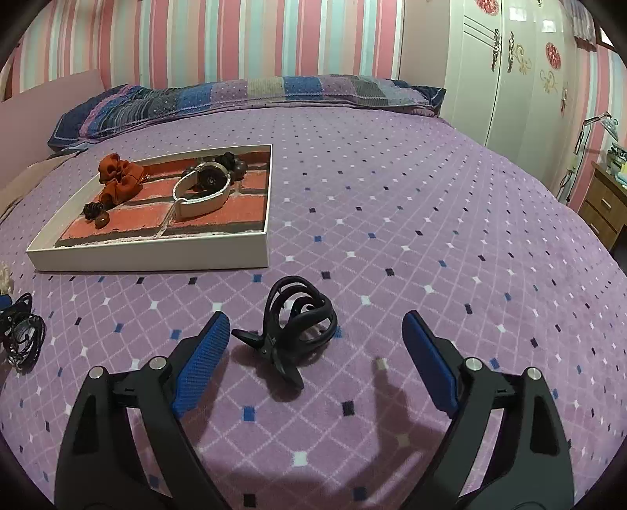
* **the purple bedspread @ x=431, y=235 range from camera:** 23.3cm
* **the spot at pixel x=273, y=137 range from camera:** 48.8cm
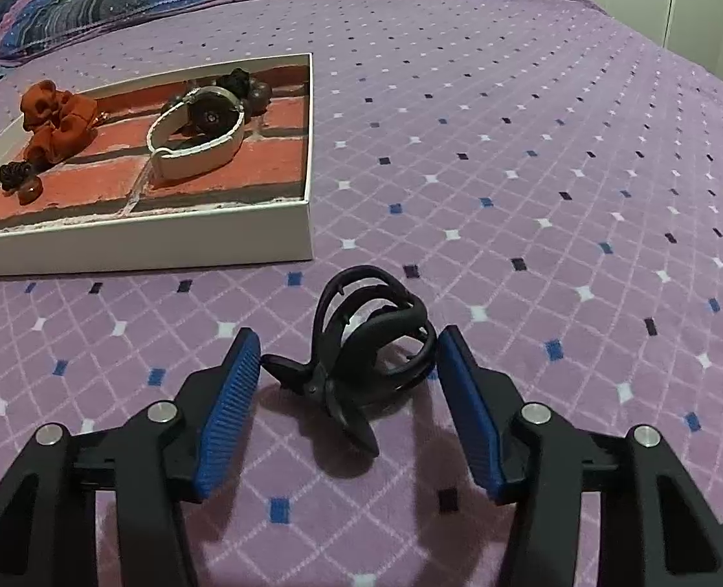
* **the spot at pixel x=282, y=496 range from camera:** 11.5cm
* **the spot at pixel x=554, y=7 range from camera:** 69.9cm
